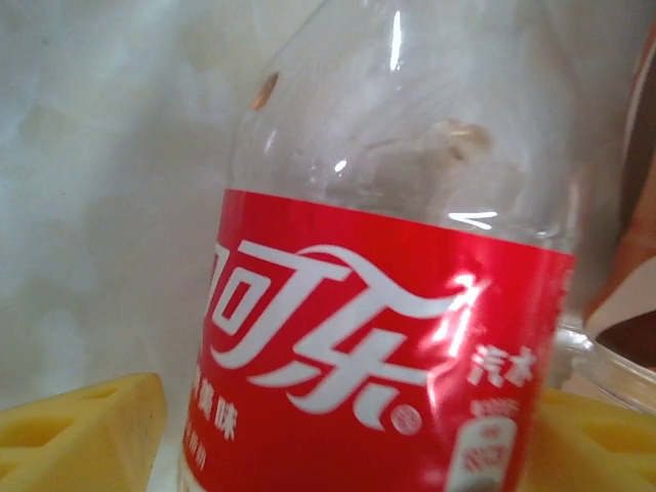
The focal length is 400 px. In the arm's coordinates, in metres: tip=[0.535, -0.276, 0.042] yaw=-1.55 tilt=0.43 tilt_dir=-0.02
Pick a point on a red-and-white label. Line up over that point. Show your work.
Red-and-white label: pixel (374, 354)
Spot straight below the gripper: (323, 370)
Gap right in the picture ≈ 0.005 m
Gap up in the picture ≈ 0.023 m
Picture right, in the arm's axes = (cos(yaw), sin(yaw)) = (cos(-1.55), sin(-1.55)) = (0.021, -1.000)
Picture up, in the arm's axes = (-sin(yaw), cos(yaw)) = (1.000, 0.021)
Move = gap right × picture right + gap up × picture up = 0.005 × (0.021, -1.000) + 0.023 × (1.000, 0.021) = (0.023, -0.005) m
Goal = tip + move = (0.535, -0.276) + (0.023, -0.005) = (0.558, -0.281) m
Distance to move = √(0.023² + (-0.005)²) = 0.024 m
Lined up before moving (within 0.02 m)? 0.024 ≥ 0.02, so no
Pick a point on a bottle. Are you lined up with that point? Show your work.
Bottle: pixel (417, 138)
Spot straight below the gripper: (323, 370)
Gap right in the picture ≈ 0.025 m
Gap up in the picture ≈ 0.063 m
Picture right, in the arm's axes = (cos(yaw), sin(yaw)) = (cos(-1.55), sin(-1.55)) = (0.021, -1.000)
Picture up, in the arm's axes = (-sin(yaw), cos(yaw)) = (1.000, 0.021)
Move = gap right × picture right + gap up × picture up = 0.025 × (0.021, -1.000) + 0.063 × (1.000, 0.021) = (0.064, -0.024) m
Goal = tip + move = (0.535, -0.276) + (0.064, -0.024) = (0.599, -0.300) m
Distance to move = √(0.064² + (-0.024)²) = 0.068 m
Lined up (within 0.02 m)? 0.068 ≥ 0.02, so no
